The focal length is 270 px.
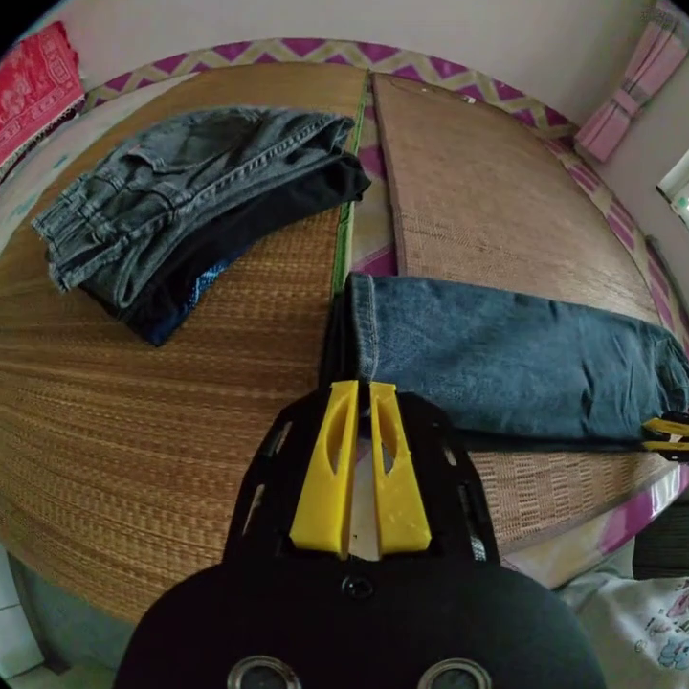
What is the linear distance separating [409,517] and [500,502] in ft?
0.927

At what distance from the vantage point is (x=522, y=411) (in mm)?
283

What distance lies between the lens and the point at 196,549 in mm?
185

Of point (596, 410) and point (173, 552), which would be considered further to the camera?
point (596, 410)

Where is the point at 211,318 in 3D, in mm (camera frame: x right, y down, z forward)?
(-152, -33, 295)

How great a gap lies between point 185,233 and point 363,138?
56.1 centimetres

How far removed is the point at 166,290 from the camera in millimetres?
260

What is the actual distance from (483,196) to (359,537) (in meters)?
0.673

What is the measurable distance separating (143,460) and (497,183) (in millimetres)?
874

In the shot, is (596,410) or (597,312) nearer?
(596,410)

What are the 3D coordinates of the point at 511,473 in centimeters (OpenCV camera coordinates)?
(20.2, 15.2, 26.4)

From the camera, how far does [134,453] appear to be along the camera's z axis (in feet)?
0.720

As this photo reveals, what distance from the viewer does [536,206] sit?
56.3 cm

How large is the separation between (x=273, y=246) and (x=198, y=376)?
0.624 ft

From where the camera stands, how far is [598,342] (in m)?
0.365

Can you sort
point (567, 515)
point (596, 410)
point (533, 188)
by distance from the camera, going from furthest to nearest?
point (533, 188) > point (596, 410) > point (567, 515)

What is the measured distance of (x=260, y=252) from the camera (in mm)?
341

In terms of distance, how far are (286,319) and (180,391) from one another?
5.47 inches

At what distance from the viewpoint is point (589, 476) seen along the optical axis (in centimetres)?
27.0

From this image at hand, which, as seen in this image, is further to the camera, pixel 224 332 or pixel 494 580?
pixel 224 332

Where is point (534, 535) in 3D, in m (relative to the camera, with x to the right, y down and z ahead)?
(0.238, 0.235, 0.231)

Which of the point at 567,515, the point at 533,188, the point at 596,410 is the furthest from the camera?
the point at 533,188

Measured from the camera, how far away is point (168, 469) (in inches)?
8.55
